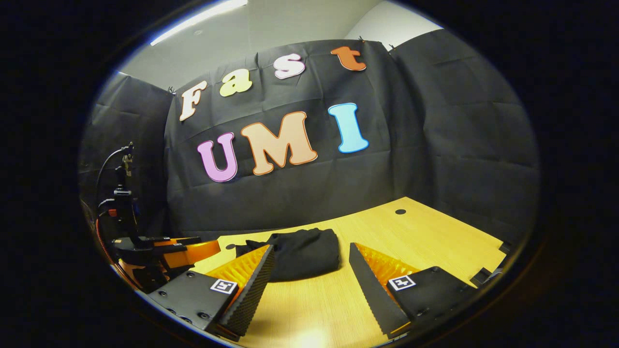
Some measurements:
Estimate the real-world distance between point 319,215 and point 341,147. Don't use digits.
Forty-two centimetres.
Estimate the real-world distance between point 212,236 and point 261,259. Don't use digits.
Ninety-nine centimetres.
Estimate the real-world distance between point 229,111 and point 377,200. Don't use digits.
Ninety-nine centimetres.
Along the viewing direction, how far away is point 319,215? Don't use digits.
Eighty-four centimetres.
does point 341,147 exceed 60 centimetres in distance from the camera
Yes.
